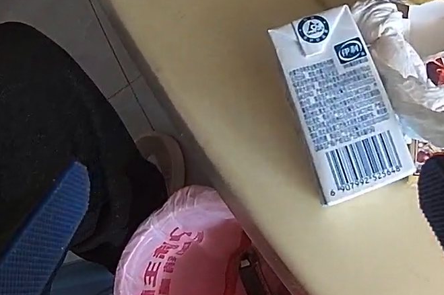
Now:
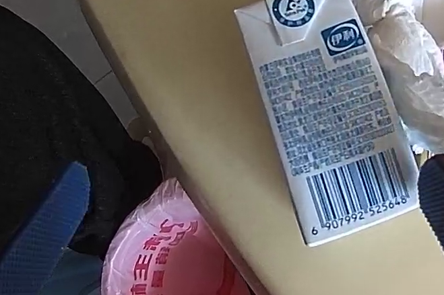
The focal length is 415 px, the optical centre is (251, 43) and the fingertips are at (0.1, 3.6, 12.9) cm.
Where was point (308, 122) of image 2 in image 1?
[326, 112]
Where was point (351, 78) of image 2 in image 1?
[356, 80]
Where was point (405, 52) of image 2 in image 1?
[396, 62]
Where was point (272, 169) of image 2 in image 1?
[292, 155]
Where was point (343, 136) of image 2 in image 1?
[351, 122]
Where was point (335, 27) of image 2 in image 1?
[344, 43]
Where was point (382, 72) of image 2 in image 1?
[379, 76]
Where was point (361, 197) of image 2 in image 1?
[366, 167]
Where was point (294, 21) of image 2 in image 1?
[314, 38]
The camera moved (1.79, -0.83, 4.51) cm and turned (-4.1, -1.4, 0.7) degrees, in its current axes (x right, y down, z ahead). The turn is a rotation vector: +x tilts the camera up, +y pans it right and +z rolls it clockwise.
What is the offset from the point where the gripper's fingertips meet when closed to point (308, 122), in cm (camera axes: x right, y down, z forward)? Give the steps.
Match in image 1: (326, 112)
Lens distortion: small
Corrected for the turn = (326, 112) rotated by (4.1, 1.4, -0.7) degrees = (336, 81)
Disparity in y = 81 - 122 = -41 px
Pixels from centre = 81 - 43 = 38 px
Depth = (focal length * move down - pixels from centre * move ahead) / disparity = (415 * (-0.83) - 38 * 4.51) / (-41) = (-344.45 - 171.38) / (-41) = -515.83 / (-41) = 12.6 cm
Right of the camera = (x - centre x) * depth / focal length = (308 - 251) * 12.6 / 415 = 1.7 cm
Down from the camera = (y - centre y) * depth / focal length = (122 - 43) * 12.6 / 415 = 2.4 cm
From the fingertips = (right, down, depth) - fingertips = (1.7, 2.4, 12.6) - (0.1, 3.6, 12.9) = (1.6, -1.2, -0.3) cm
Is that point where the fingertips would close? maybe
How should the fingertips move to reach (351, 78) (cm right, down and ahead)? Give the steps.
Match in image 1: (356, 80)
Lens distortion: small
Corrected for the turn = (356, 80) rotated by (4.1, 1.4, -0.7) degrees = (367, 49)
Disparity in y = 49 - 78 = -29 px
Pixels from centre = 49 - 43 = 6 px
Depth = (focal length * move down - pixels from centre * move ahead) / disparity = (415 * (-0.83) - 6 * 4.51) / (-29) = (-344.45 - 27.06) / (-29) = -371.51 / (-29) = 12.8 cm
Right of the camera = (x - centre x) * depth / focal length = (351 - 251) * 12.8 / 415 = 3.1 cm
Down from the camera = (y - centre y) * depth / focal length = (78 - 43) * 12.8 / 415 = 1.1 cm
From the fingertips = (right, down, depth) - fingertips = (3.1, 1.1, 12.8) - (0.1, 3.6, 12.9) = (3.0, -2.5, -0.1) cm
Is that point where the fingertips would close? no
